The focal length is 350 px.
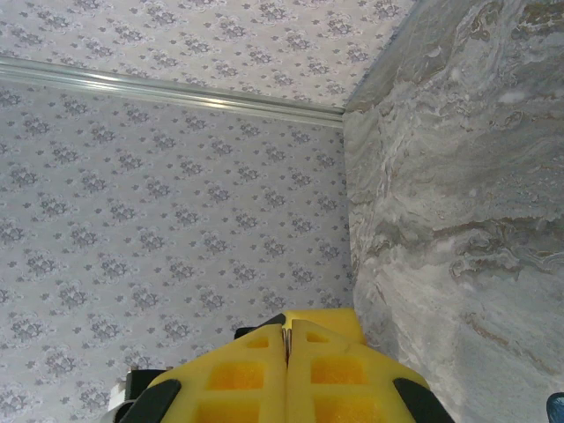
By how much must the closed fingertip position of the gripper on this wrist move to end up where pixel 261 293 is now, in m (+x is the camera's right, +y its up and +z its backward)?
(-0.048, -0.139, -0.637)

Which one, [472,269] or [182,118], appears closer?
[472,269]

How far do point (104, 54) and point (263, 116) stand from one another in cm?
36.9

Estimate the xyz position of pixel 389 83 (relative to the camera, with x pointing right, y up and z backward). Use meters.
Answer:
(0.199, 0.240, -0.639)

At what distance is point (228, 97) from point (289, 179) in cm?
24.7

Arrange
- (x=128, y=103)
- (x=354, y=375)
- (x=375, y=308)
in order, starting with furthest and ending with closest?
1. (x=128, y=103)
2. (x=375, y=308)
3. (x=354, y=375)

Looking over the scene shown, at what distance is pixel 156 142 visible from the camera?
77.7cm

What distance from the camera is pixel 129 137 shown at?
2.509 ft

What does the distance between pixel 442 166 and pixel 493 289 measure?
0.180 meters

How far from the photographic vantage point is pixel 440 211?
480 mm

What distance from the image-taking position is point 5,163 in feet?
2.263

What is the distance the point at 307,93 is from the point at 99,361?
0.722 metres

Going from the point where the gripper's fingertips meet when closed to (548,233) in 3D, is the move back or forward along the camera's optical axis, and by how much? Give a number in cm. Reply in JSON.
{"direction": "forward", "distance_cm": 23.4}

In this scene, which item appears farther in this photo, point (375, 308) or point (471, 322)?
point (375, 308)

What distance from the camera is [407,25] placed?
0.599m

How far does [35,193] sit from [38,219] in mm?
57

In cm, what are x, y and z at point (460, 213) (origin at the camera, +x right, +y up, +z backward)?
(22.9, -0.2, -44.2)

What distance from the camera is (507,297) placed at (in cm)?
36.6

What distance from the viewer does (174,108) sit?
0.810 metres

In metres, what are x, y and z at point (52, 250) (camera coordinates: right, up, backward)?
(-0.448, -0.075, -0.662)

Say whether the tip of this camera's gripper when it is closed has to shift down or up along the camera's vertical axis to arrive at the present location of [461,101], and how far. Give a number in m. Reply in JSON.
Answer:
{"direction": "up", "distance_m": 0.182}

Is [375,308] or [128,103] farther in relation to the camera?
[128,103]

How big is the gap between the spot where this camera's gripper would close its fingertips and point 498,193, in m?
0.385

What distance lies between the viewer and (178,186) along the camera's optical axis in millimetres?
759

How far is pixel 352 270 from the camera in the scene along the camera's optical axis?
0.773 metres

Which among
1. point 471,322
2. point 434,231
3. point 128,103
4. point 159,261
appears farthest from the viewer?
point 128,103

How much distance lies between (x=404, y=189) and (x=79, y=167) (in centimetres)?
65.0
